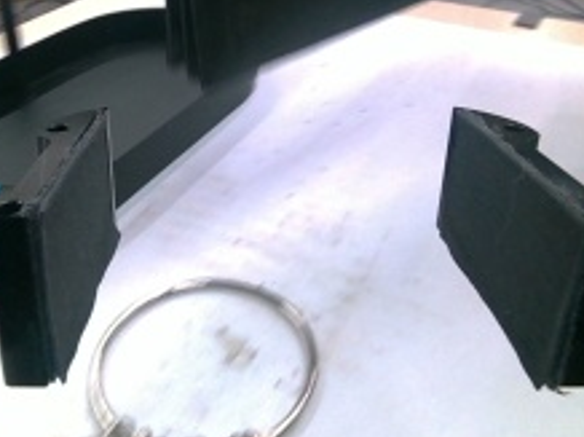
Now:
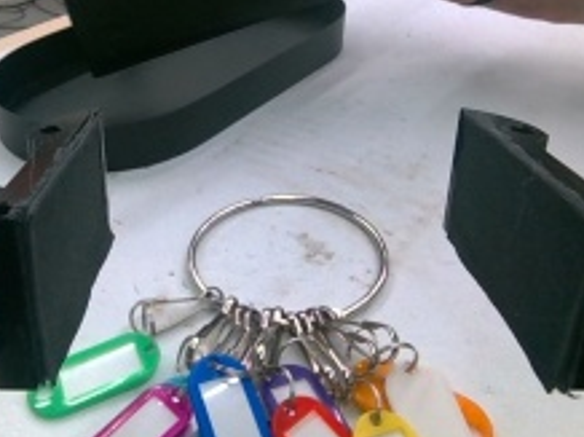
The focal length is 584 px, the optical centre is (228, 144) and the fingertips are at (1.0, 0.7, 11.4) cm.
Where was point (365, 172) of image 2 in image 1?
[286, 241]
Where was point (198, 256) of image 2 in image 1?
[104, 373]
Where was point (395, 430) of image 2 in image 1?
out of view
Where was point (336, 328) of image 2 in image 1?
out of view
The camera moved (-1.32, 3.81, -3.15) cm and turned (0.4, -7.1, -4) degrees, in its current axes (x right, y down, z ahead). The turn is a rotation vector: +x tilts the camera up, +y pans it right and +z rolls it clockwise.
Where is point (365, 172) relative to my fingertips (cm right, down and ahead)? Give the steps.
Same point in image 1: (286, 241)
Lens distortion: small
Without the rotation = (286, 241) rotated by (-0.4, 7.1, 4) degrees = (353, 254)
Parallax in y = 254 - 172 = 82 px
Pixels from centre = 254 - 144 = 110 px
Depth = (focal length × move down - pixels from centre × move ahead) / parallax = (584 × 3.81 - 110 × (-3.15)) / 82 = (2225.04 - (-346.5)) / 82 = 2571.54 / 82 = 31.4 cm
Right of the camera = (x - centre x) × depth / focal length = (365 - 228) × 31.4 / 584 = 7.4 cm
Down from the camera = (y - centre y) × depth / focal length = (172 - 144) × 31.4 / 584 = 1.5 cm
From the fingertips = (right, down, depth) - fingertips = (7.4, 1.5, 31.4) - (1.0, 0.7, 11.4) = (6.4, 0.8, 20.0) cm
Between the fingers? no
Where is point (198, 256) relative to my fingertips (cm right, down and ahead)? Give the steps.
Same point in image 1: (104, 373)
Lens distortion: small
Without the rotation = (104, 373) rotated by (-0.4, 7.1, 4) degrees = (162, 367)
Parallax in y = 367 - 256 = 111 px
Pixels from centre = 367 - 144 = 223 px
Depth = (focal length × move down - pixels from centre × move ahead) / parallax = (584 × 3.81 - 223 × (-3.15)) / 111 = (2225.04 - (-702.45)) / 111 = 2927.49 / 111 = 26.4 cm
Right of the camera = (x - centre x) × depth / focal length = (198 - 228) × 26.4 / 584 = -1.4 cm
Down from the camera = (y - centre y) × depth / focal length = (256 - 144) × 26.4 / 584 = 5.1 cm
From the fingertips = (right, down, depth) - fingertips = (-1.4, 5.1, 26.4) - (1.0, 0.7, 11.4) = (-2.4, 4.4, 15.0) cm
Between the fingers? no
